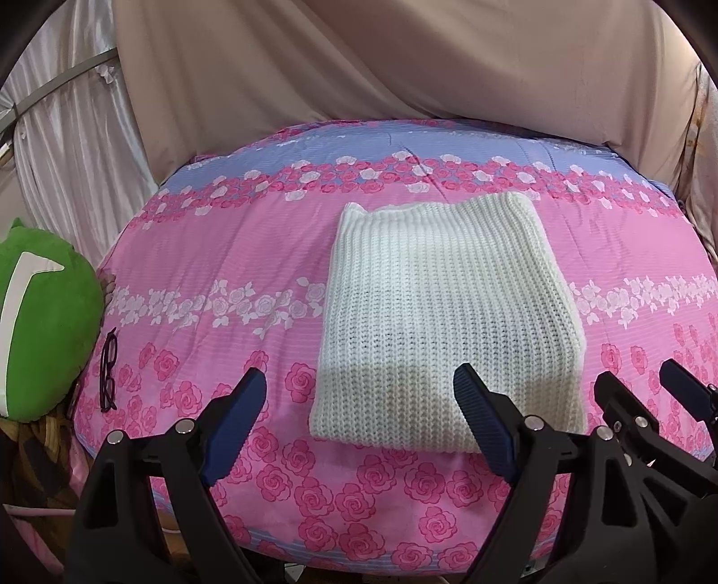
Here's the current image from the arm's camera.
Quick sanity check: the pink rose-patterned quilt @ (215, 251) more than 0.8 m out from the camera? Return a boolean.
false
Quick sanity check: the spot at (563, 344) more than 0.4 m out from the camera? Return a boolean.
false
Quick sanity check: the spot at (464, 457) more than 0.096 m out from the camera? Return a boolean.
true
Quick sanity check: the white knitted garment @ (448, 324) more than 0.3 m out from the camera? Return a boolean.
false
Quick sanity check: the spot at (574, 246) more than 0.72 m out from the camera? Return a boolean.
false
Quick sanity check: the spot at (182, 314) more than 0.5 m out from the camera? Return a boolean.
false
